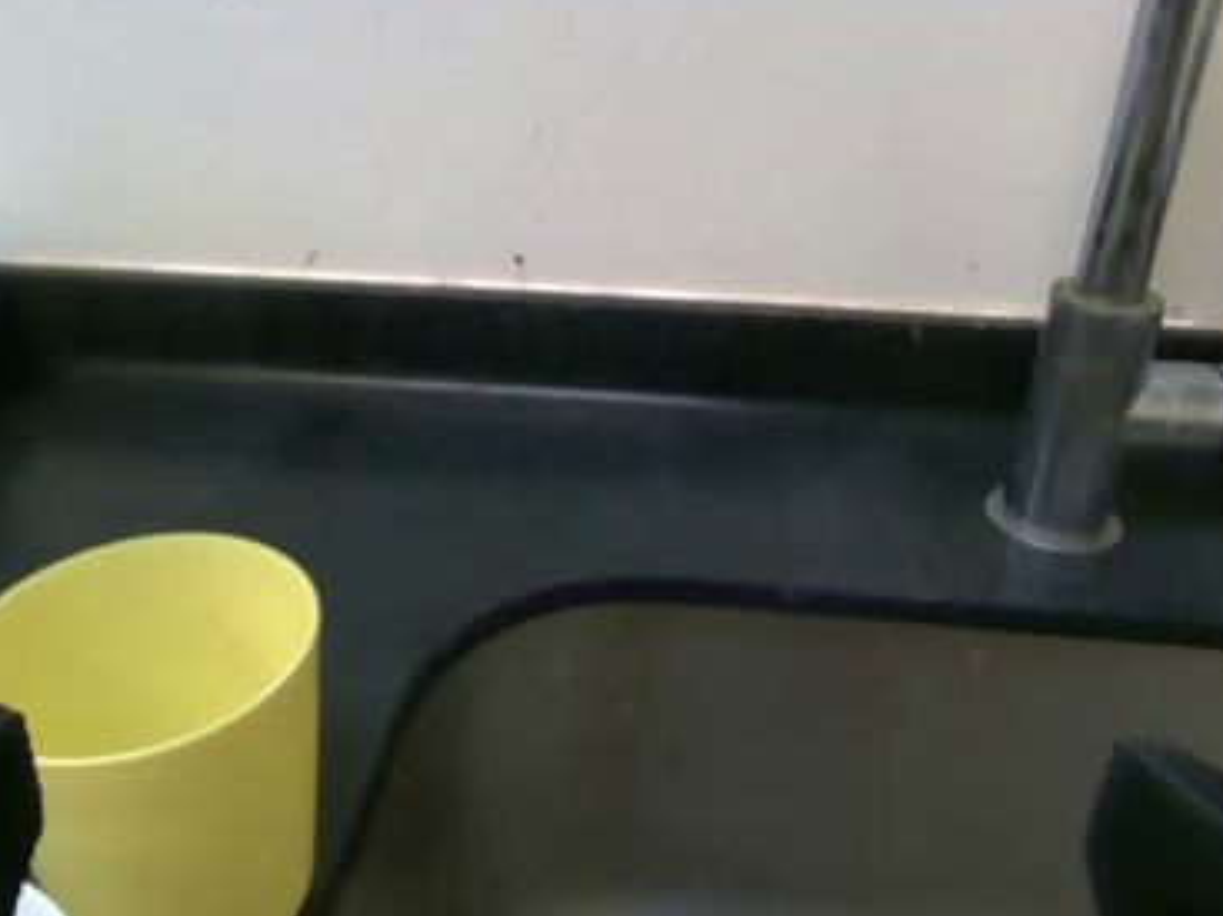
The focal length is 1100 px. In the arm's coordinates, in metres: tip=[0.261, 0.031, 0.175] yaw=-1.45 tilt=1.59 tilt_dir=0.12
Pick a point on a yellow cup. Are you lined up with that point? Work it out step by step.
Yellow cup: pixel (148, 647)
Going straight down, the gripper lands: below the picture
Error right in the picture ≈ -0.108 m
Error up in the picture ≈ 0.132 m
Picture right, in the arm's axes = (cos(yaw), sin(yaw)) = (cos(-1.45), sin(-1.45)) = (0.121, -0.993)
Picture up, in the arm's axes = (-sin(yaw), cos(yaw)) = (0.993, 0.121)
Move = error right * picture right + error up * picture up = -0.108 * (0.121, -0.993) + 0.132 * (0.993, 0.121) = (0.118, 0.123) m
Goal = tip + move = (0.261, 0.031) + (0.118, 0.123) = (0.379, 0.154) m
Length of the move = sqrt(0.118^2 + 0.123^2) = 0.170 m
Lined up (within 0.02 m)? 0.170 >= 0.02, so no
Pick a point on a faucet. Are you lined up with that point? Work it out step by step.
Faucet: pixel (1118, 401)
Going straight down, the gripper lands: below the picture
Error right in the picture ≈ 0.178 m
Error up in the picture ≈ 0.257 m
Picture right, in the arm's axes = (cos(yaw), sin(yaw)) = (cos(-1.45), sin(-1.45)) = (0.121, -0.993)
Picture up, in the arm's axes = (-sin(yaw), cos(yaw)) = (0.993, 0.121)
Move = error right * picture right + error up * picture up = 0.178 * (0.121, -0.993) + 0.257 * (0.993, 0.121) = (0.277, -0.146) m
Goal = tip + move = (0.261, 0.031) + (0.277, -0.146) = (0.538, -0.115) m
Length of the move = sqrt(0.277^2 + (-0.146)^2) = 0.313 m
Lined up (within 0.02 m)? 0.313 >= 0.02, so no
